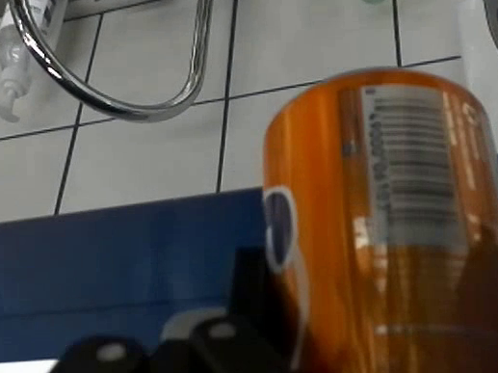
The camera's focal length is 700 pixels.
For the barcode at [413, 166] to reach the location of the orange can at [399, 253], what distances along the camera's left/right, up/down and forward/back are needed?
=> Left: 0.2 inches, down: 0.7 inches, back: 0.3 inches
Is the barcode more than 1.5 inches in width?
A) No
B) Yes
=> A
